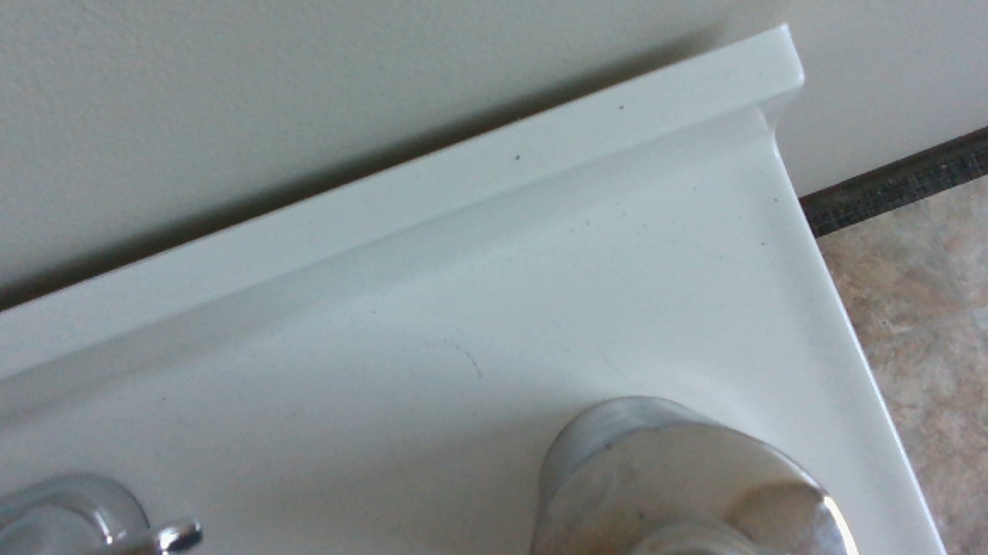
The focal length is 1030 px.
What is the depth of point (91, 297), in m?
0.280
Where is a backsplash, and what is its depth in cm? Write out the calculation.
Position in the image: (443, 198)
Edge pixels: (347, 184), (368, 241)
Span in the image = sqrt((368 - 347)^2 + (241 - 184)^2) = 61 px
Real span: about 1.7 cm
Depth = focal length * real span / span in the image = 1030 * 1.7 / 61 = 28.7 cm
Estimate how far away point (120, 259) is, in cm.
30.5
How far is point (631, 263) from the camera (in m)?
0.328
